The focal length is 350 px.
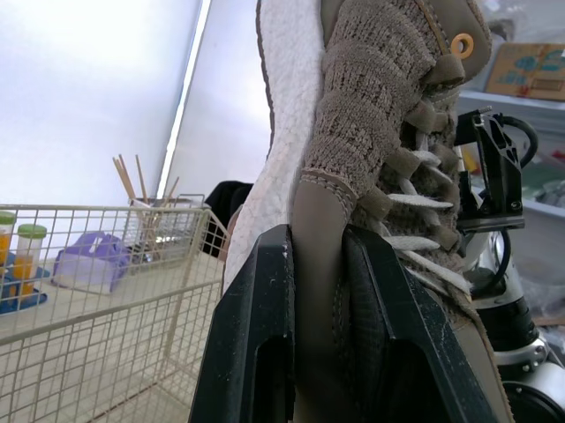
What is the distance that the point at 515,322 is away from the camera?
0.306 m

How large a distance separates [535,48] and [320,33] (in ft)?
3.619

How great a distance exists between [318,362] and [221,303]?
2.6cm

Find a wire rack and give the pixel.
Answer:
(163,226)

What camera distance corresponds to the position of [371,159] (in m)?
0.093

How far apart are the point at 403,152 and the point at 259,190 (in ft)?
0.152

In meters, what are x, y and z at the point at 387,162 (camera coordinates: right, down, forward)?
(0.032, -0.015, 0.107)

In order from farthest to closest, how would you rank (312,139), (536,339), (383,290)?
(536,339) → (312,139) → (383,290)

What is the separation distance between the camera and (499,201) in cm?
18.8

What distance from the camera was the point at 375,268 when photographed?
0.071 metres

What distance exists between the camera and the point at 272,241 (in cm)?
7.7

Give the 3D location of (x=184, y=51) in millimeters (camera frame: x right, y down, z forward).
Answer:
(-282, -449, 977)

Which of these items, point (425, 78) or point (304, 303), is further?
point (425, 78)

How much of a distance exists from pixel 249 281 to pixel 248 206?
48 millimetres

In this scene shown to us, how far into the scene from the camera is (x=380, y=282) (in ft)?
0.223

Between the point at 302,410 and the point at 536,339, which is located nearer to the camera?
the point at 302,410

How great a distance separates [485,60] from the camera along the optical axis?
0.120m

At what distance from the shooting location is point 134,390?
389 mm
